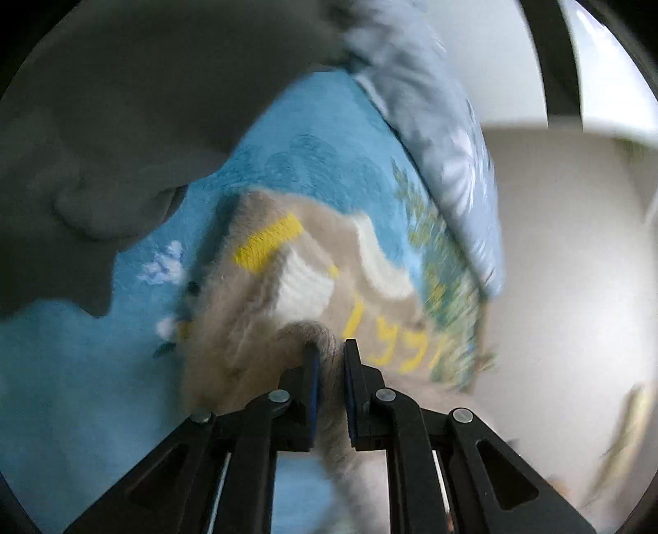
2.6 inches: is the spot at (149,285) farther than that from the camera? Yes
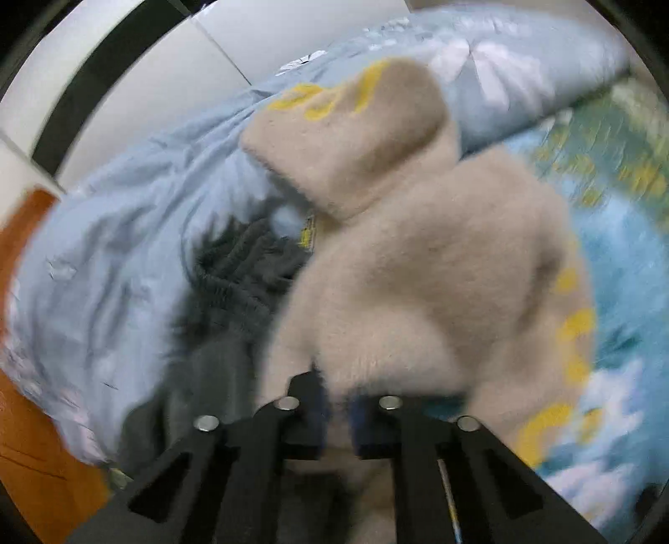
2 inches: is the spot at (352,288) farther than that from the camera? Yes
